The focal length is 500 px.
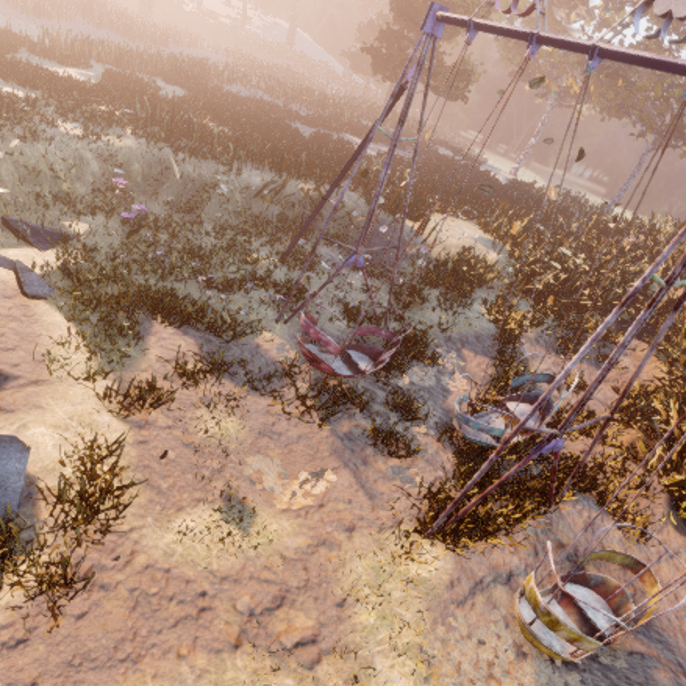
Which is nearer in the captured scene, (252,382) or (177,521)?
(177,521)

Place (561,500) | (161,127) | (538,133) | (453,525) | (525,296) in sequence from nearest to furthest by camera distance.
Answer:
(453,525) → (561,500) → (525,296) → (161,127) → (538,133)

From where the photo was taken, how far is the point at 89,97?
19.7m

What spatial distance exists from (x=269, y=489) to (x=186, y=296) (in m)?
4.85

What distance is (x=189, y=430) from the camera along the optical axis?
751cm

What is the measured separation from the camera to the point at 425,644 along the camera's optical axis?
5575 mm

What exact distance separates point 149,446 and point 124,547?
1.78m

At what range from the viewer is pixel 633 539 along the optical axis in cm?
843

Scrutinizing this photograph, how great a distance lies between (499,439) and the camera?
359 inches

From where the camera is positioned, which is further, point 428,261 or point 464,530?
point 428,261

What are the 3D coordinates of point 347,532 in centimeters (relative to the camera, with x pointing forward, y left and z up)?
(669, -6, -265)

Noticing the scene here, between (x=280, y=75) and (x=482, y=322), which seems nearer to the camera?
(x=482, y=322)

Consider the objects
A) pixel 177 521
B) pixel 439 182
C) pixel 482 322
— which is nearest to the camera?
pixel 177 521

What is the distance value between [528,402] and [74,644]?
28.8 feet

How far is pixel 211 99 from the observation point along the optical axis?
89.6 ft

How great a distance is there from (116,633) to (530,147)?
5718 cm

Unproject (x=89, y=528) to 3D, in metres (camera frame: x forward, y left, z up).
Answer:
(5.55, 2.98, -2.20)

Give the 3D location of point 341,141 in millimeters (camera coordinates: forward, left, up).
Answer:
(27601, 132, 10264)

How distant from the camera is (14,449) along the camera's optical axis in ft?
20.2

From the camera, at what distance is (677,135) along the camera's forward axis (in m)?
37.7

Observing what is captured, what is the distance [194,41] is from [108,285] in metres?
54.3

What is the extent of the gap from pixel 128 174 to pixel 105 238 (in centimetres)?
452

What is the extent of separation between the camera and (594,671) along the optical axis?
248 inches
